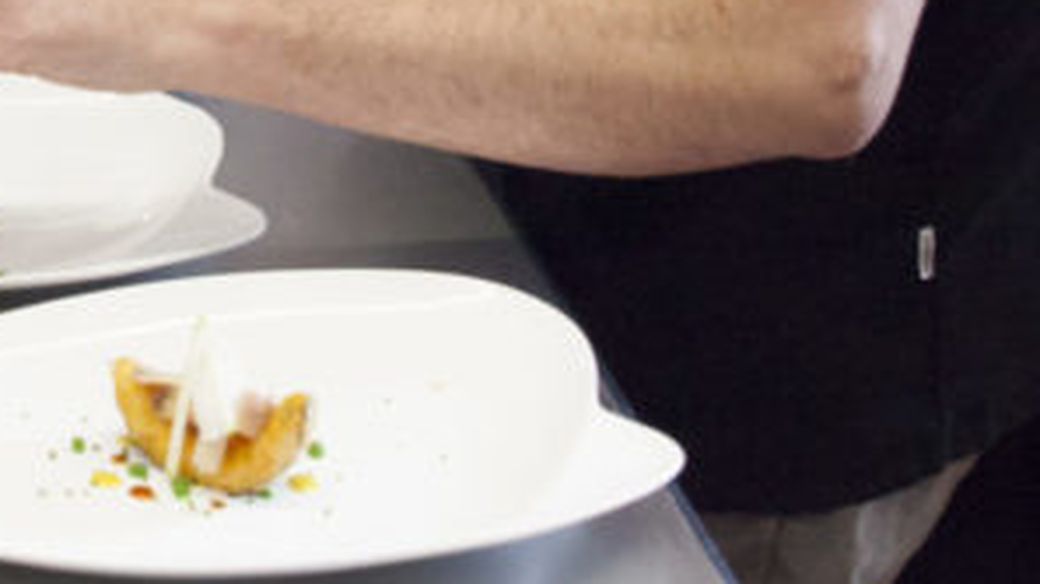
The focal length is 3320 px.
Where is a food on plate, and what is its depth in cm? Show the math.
Position in the image: (211, 421)
Endpoints: (113, 386), (299, 452)
Apparent size = sqrt((299 - 113)**2 + (452 - 386)**2) = 197 px
True size ~ 7.2 cm
Depth = focal length * true size / apparent size = 3320 * 7.2 / 197 = 121.3 cm
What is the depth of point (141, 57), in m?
1.297
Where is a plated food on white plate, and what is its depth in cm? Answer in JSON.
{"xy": [232, 424], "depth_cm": 120.3}
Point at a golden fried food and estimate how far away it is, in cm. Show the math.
Position in the image: (239, 449)
Endpoints: (117, 407), (295, 456)
Apparent size = sqrt((295 - 117)**2 + (456 - 407)**2) = 185 px
True size ~ 6.7 cm
Depth = focal length * true size / apparent size = 3320 * 6.7 / 185 = 120.2 cm
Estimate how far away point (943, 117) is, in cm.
141.2
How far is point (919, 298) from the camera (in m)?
1.435
